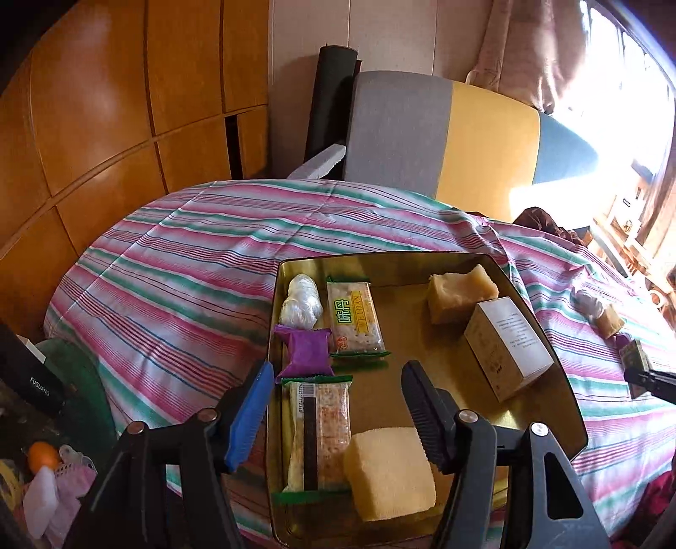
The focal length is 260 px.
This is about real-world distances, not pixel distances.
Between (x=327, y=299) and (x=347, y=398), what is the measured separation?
5.31 inches

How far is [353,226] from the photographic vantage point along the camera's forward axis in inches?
17.17

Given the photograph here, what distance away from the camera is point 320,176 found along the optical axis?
2.407ft

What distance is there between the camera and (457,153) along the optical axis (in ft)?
2.594

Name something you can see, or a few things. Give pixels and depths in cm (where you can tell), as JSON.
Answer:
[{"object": "long cracker pack", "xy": [319, 431], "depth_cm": 17.9}, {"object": "pale sponge", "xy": [391, 473], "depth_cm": 13.4}, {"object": "tan sponge", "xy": [459, 292], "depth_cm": 26.9}, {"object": "purple sachet", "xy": [307, 353], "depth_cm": 22.5}, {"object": "clear plastic wad", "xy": [300, 301]}, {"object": "white carton", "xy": [507, 349], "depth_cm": 20.1}]

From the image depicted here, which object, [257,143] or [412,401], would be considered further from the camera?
[257,143]

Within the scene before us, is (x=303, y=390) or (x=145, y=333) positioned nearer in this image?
(x=303, y=390)

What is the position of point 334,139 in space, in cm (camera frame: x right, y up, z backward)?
(-0.8, 66.2, -96.1)

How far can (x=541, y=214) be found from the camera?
1.925 feet

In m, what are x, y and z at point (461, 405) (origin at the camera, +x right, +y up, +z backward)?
(0.124, -0.109, -0.219)

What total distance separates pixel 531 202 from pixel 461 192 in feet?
1.047

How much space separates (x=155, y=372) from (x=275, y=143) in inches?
53.35

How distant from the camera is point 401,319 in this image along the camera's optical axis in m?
0.299

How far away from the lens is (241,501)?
154 millimetres

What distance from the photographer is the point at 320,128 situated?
0.944m

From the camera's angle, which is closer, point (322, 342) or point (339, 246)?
point (322, 342)

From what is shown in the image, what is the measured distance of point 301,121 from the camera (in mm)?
1106

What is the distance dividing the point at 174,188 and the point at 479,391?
0.990 m
